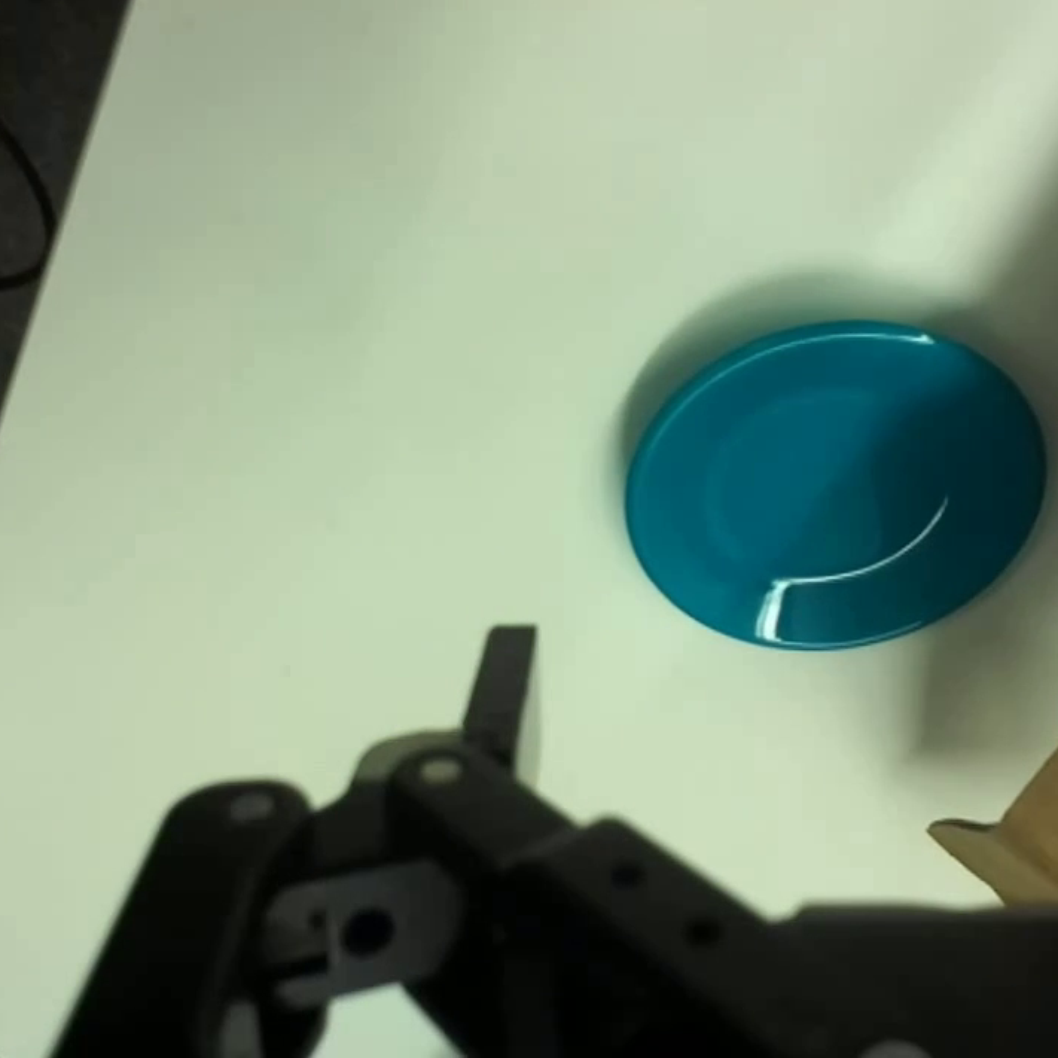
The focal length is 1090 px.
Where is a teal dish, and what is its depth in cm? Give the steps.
Position in the image: (840, 460)
Edge pixels: (626, 520), (1043, 450)
Span in pixels = sqrt((1043 - 626)^2 + (520 - 450)^2) = 423 px
Actual span: about 10.0 cm
Depth = focal length * actual span / span in pixels = 1090 * 10.0 / 423 = 25.8 cm
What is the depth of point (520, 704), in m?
0.13
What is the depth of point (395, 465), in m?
0.28
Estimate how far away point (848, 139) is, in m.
0.23
